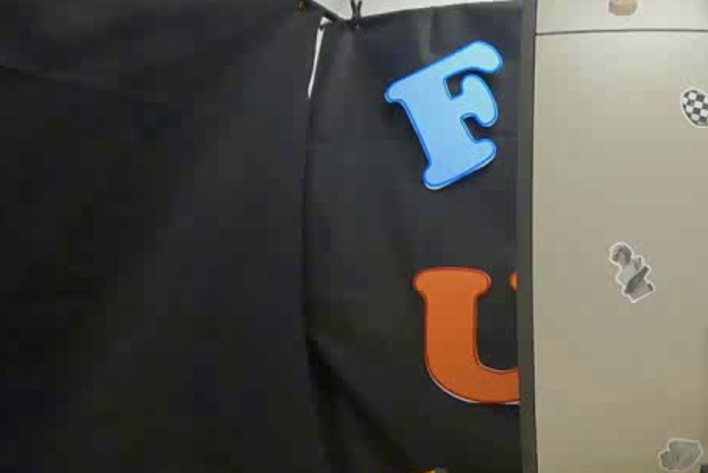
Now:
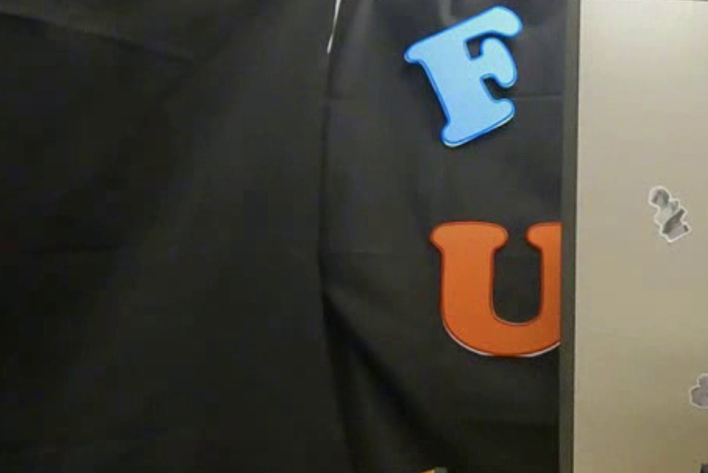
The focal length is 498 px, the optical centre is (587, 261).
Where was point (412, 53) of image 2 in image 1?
[392, 92]
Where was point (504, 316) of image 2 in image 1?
[488, 363]
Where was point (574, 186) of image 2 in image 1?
[530, 235]
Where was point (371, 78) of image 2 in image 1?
[353, 119]
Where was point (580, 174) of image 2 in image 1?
[535, 223]
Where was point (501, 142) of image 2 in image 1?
[483, 184]
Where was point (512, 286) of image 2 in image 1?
[495, 333]
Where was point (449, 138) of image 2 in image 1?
[431, 180]
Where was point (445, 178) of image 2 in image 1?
[427, 222]
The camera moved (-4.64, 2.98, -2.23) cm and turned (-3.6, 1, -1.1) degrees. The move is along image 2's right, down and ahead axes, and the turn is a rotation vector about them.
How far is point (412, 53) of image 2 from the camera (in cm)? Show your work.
Same point in image 1: (392, 92)
Lens distortion: too large to triangulate
Estimated depth ≈ 92.5 cm
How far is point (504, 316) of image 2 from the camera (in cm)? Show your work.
Same point in image 1: (488, 363)
Lens distortion: too large to triangulate
Estimated depth ≈ 94.1 cm
